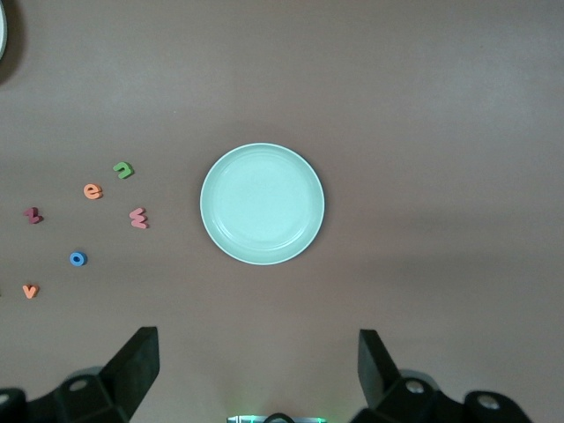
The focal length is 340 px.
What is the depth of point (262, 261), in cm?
56.9
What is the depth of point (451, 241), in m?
0.57
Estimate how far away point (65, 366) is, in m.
0.65
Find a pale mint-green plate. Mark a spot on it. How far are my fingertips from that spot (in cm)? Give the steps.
Where the fingertips would meet: pixel (261, 337), depth ≈ 16.4 cm
Pale mint-green plate: pixel (261, 198), depth ≈ 56.1 cm
Forward = object depth - fingertip depth = 56.1 - 16.4 = 39.7 cm
Right of the fingertips ≈ -2.7 cm
Down from the fingertips ≈ -8.3 cm
Straight-line distance = √(forward² + right² + down²) = √(39.7² + (-2.7)² + (-8.3)²) = 40.6 cm
